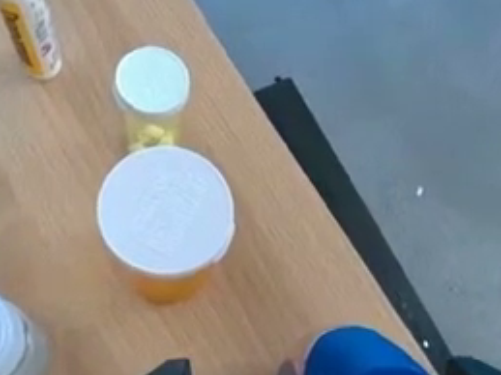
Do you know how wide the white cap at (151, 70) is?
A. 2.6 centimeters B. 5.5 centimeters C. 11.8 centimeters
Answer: A
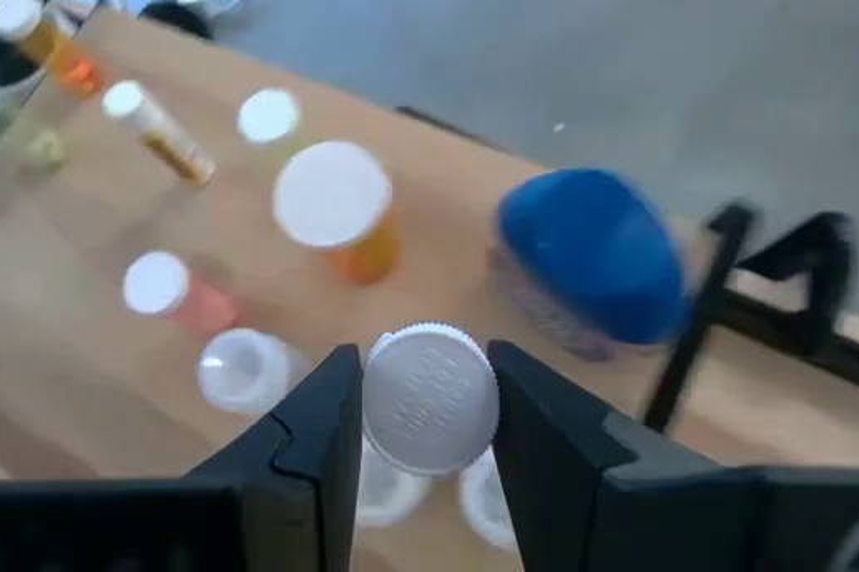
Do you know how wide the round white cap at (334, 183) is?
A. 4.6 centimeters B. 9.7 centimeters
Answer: A
